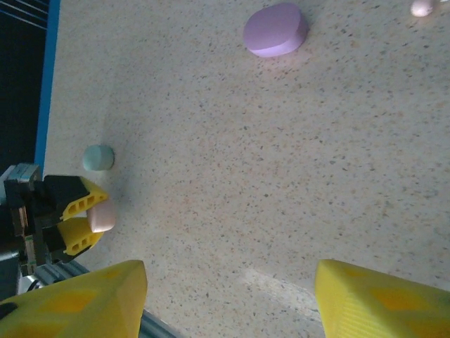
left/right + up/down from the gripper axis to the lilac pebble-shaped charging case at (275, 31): 4.3 centimeters to the right and 7.7 centimeters up
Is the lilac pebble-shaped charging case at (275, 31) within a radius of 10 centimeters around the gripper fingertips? nope
